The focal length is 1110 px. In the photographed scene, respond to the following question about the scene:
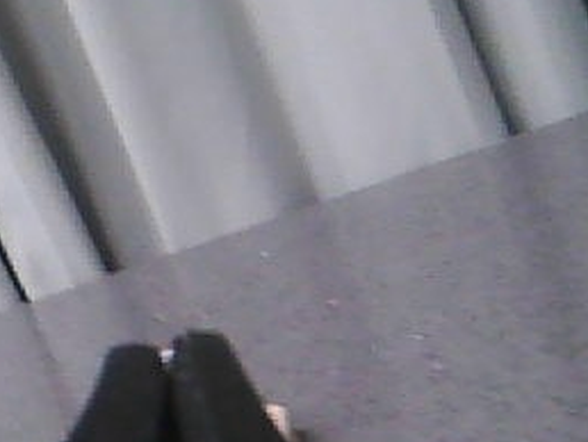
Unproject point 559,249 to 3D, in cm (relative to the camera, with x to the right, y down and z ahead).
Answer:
(13.3, 1.3, 58.7)

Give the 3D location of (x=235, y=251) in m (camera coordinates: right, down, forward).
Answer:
(-0.039, 0.021, 0.754)

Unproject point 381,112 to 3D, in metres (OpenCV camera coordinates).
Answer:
(0.060, -0.074, 0.771)

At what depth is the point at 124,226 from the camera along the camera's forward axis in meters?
0.81

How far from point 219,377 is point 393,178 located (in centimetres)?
67.8

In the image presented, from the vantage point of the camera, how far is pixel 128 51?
74.9 cm

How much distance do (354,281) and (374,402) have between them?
139 millimetres

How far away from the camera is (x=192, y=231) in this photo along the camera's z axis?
0.80 m

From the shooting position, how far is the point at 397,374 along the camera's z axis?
525 mm

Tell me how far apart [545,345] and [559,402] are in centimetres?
4.8

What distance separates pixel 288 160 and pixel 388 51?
107mm

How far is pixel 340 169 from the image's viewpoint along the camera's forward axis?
0.79 metres

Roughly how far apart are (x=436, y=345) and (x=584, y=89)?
11.68 inches

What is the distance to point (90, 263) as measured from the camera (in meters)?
0.81

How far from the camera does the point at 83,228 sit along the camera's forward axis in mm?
808

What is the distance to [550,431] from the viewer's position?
44.5cm

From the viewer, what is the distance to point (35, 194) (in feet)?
2.57
